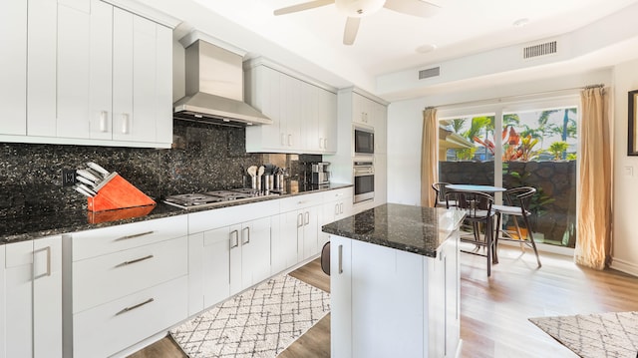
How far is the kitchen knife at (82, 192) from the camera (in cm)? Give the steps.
Opposite edges: (74, 186), (93, 196)
Real size across the line of sight ≈ 14.7 cm
Size in pixels = √((93 - 74)² + (196 - 186)²) = 21 px
Focal length ≈ 260 px
Distance = focal length · real size / size in pixels = 260 · 14.7 / 21 = 182.0 cm
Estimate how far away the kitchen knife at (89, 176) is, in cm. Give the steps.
Opposite edges: (77, 169), (99, 180)
Real size across the line of sight ≈ 17.4 cm
Size in pixels = √((99 - 77)² + (180 - 169)²) = 25 px
Distance = focal length · real size / size in pixels = 260 · 17.4 / 25 = 181.0 cm
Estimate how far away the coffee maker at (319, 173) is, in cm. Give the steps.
Opposite edges: (317, 162), (317, 188)
Real size across the line of sight ≈ 38.7 cm
Size in pixels = 188 - 162 = 26 px
Distance = focal length · real size / size in pixels = 260 · 38.7 / 26 = 387.0 cm
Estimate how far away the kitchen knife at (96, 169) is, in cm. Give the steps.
Opposite edges: (87, 162), (108, 175)
Real size across the line of sight ≈ 17.4 cm
Size in pixels = √((108 - 87)² + (175 - 162)²) = 25 px
Distance = focal length · real size / size in pixels = 260 · 17.4 / 25 = 181.0 cm
